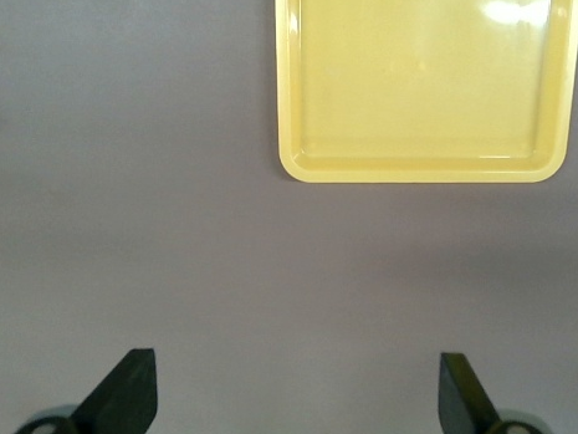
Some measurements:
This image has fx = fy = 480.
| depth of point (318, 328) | 65.2 cm |
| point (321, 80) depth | 55.3 cm |
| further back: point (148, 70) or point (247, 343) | Point (247, 343) |
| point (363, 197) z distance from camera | 59.0 cm |
